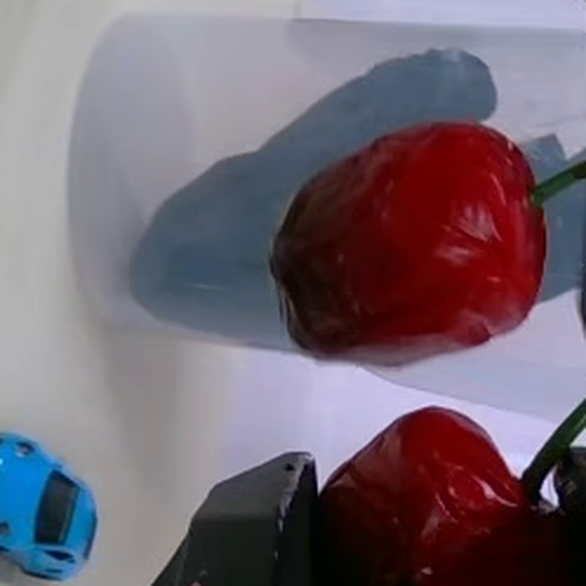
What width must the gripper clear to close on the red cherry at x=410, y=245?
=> Roughly 1.2in
